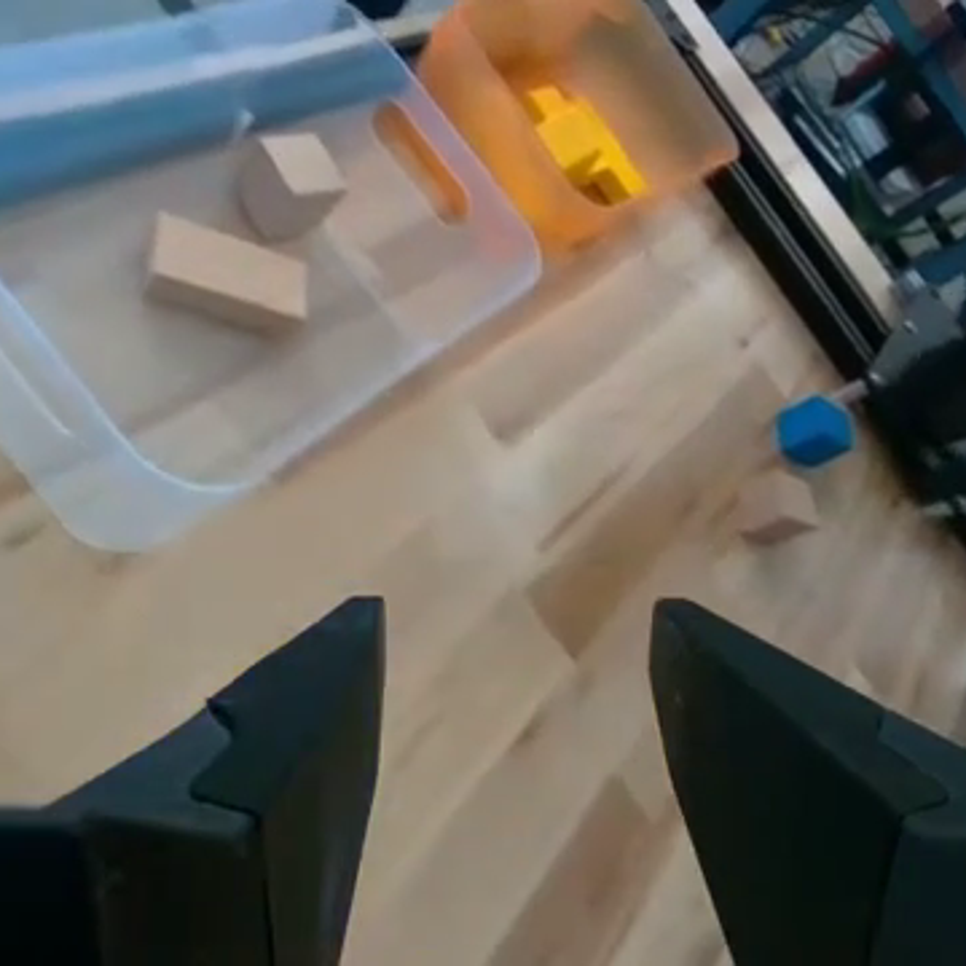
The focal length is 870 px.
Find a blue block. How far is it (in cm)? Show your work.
Location: (814, 425)
Opposite edges: (776, 432), (851, 432)
Size in the image = 851 - 776 = 75 px
Actual size: about 4.3 cm
Depth = focal length * actual size / size in the image = 870 * 4.3 / 75 = 49.9 cm
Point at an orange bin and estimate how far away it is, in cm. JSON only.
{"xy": [658, 111], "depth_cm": 53.0}
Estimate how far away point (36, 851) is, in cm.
3.4
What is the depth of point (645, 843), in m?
0.36
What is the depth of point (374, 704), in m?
0.09
